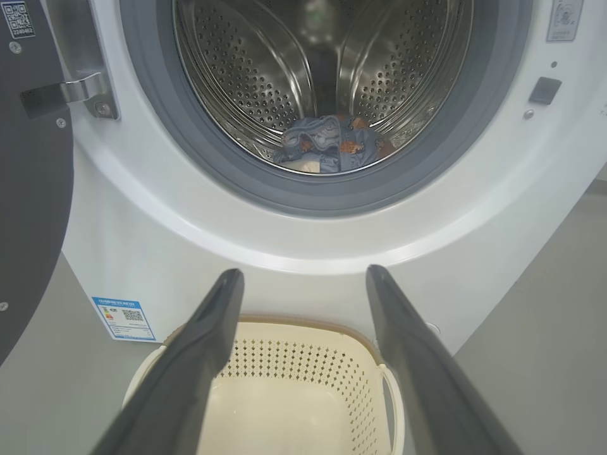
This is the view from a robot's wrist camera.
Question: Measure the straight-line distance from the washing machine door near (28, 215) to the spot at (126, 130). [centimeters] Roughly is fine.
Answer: 11cm

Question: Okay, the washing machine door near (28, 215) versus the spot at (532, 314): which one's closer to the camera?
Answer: The washing machine door near (28, 215)

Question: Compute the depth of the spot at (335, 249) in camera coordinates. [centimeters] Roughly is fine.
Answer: 38cm

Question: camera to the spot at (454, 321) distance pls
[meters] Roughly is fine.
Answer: 0.45m

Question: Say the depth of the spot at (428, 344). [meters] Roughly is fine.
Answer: 0.07m

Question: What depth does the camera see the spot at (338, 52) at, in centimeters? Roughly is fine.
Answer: 55cm

